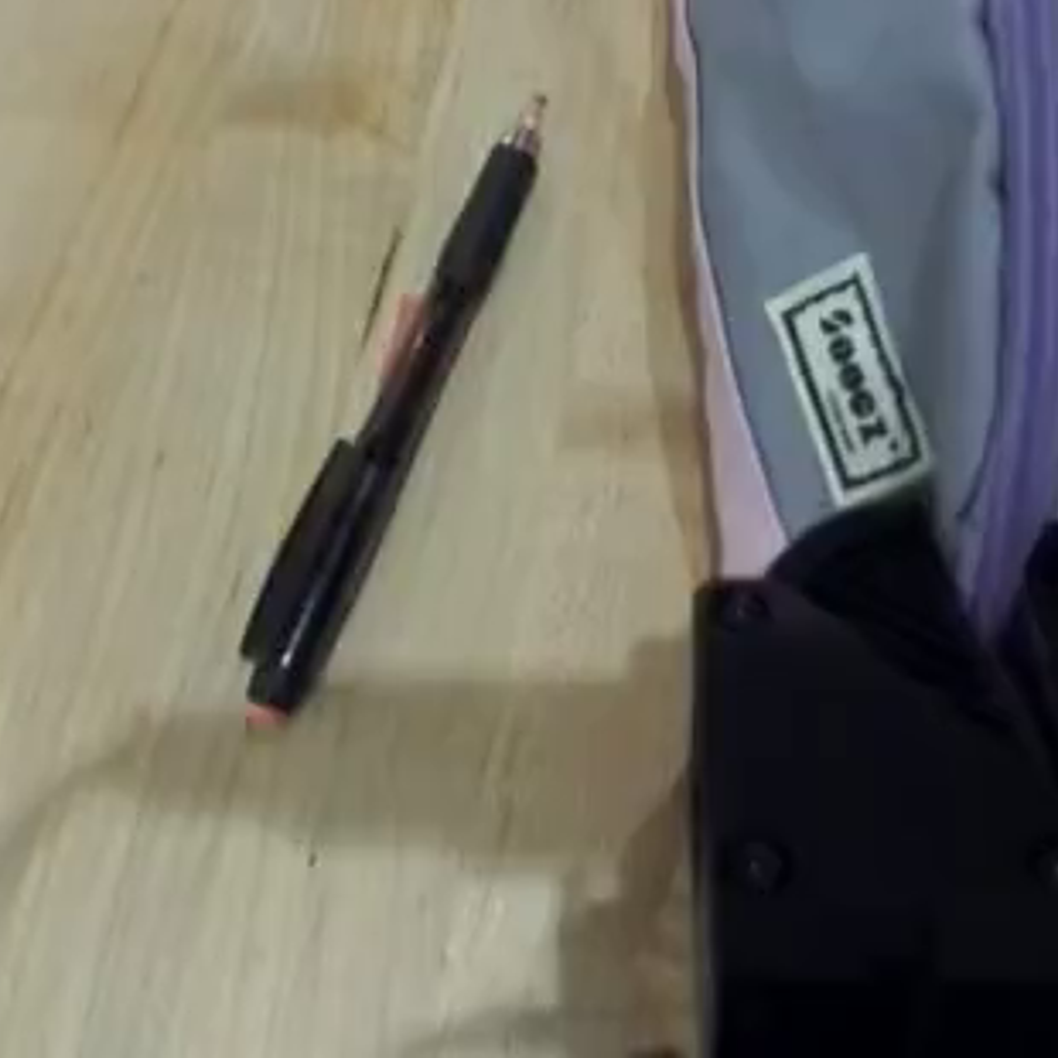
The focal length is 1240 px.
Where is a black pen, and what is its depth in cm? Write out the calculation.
Location: (383, 435)
Edge pixels: (256, 703), (541, 102)
Size in the image = sqrt((541 - 256)**2 + (703 - 102)**2) = 665 px
Actual size ~ 14.5 cm
Distance = focal length * actual size / size in the image = 1240 * 14.5 / 665 = 27.0 cm
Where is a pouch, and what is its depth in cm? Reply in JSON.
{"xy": [871, 206], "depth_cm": 19.9}
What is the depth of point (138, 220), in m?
0.270
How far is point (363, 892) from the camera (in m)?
0.229
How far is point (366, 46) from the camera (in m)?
0.287
